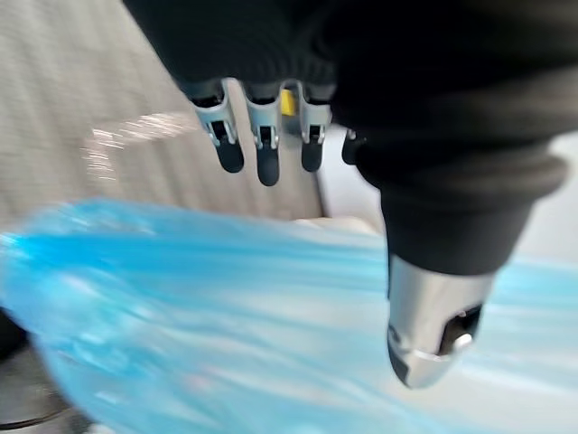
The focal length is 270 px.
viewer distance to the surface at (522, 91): 0.042 meters
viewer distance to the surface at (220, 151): 0.172 meters
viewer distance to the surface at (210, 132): 0.156 meters
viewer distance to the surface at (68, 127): 0.584 meters
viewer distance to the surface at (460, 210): 0.053 meters
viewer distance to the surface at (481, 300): 0.068 meters
